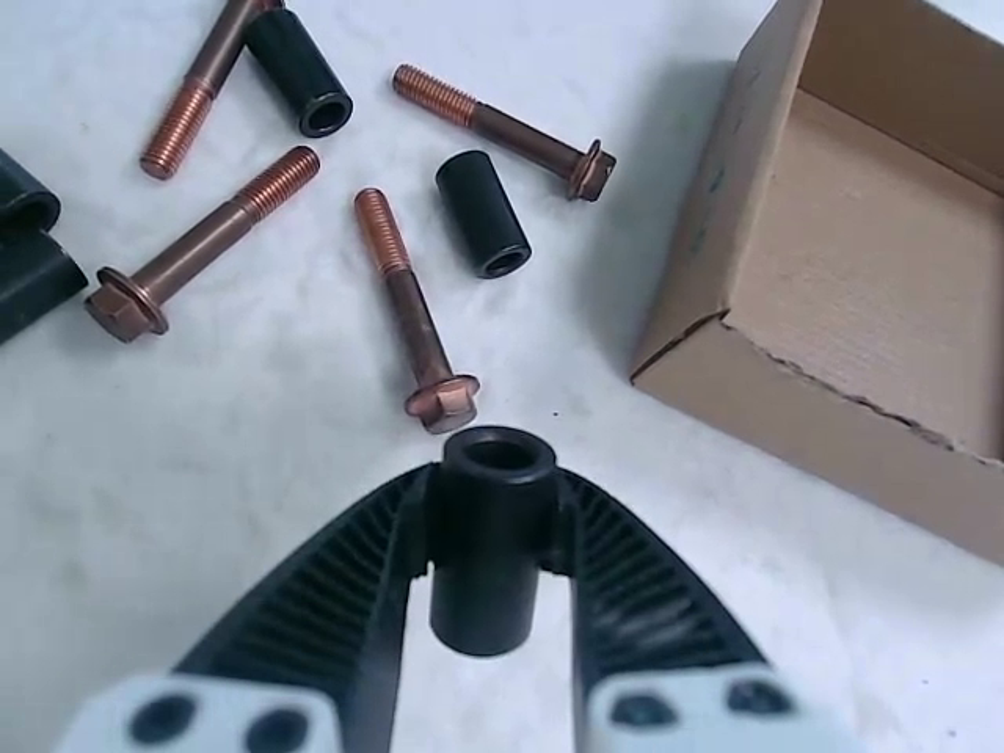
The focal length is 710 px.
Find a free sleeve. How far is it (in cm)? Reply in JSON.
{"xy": [485, 212], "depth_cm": 20.3}
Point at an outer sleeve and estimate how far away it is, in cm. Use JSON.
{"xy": [298, 72], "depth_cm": 20.2}
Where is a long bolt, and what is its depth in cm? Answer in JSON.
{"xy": [196, 243], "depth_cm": 18.3}
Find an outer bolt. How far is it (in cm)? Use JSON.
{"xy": [206, 79], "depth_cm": 20.1}
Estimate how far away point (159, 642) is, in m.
0.159
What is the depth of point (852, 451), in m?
0.194
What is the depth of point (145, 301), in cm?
17.2
